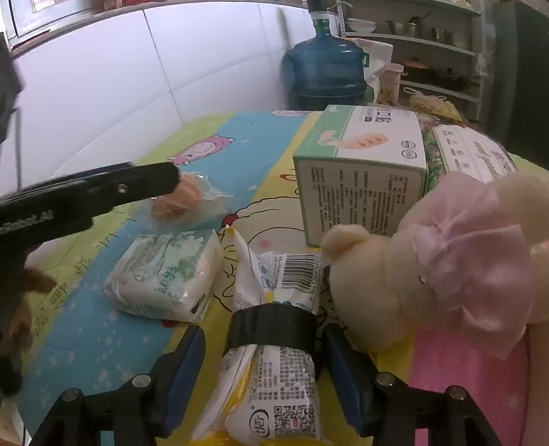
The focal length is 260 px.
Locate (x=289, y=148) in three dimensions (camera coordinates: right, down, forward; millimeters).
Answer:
(17, -82, 274)

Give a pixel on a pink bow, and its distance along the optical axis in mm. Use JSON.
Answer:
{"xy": [456, 264], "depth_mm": 63}

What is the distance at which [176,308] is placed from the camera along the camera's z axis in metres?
0.125

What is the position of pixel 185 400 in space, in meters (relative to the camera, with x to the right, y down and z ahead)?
(-0.033, 0.065, 0.074)

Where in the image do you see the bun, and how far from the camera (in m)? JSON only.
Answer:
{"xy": [180, 199], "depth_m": 0.163}

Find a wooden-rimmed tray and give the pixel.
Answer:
(544, 389)

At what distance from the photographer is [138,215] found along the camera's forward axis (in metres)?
0.235

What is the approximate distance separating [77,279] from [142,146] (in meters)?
0.271

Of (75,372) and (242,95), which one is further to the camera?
(242,95)

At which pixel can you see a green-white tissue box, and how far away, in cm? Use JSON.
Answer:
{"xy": [358, 167], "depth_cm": 11.4}

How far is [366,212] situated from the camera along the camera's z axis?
0.419 feet

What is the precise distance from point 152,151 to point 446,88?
76.01 inches

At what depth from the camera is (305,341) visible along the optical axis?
0.096m

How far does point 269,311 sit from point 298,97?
3.075 ft

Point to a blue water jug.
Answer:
(324, 71)

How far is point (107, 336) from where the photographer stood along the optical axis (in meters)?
0.137

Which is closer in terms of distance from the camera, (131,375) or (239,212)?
(131,375)

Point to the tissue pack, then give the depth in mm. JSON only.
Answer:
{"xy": [165, 278], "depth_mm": 134}

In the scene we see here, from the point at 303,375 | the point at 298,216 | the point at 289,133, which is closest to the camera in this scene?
the point at 303,375

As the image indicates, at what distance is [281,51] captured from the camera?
2.508 feet

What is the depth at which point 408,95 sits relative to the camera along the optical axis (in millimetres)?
1115

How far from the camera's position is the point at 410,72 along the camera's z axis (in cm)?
141.1

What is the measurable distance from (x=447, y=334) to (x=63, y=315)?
28.0cm
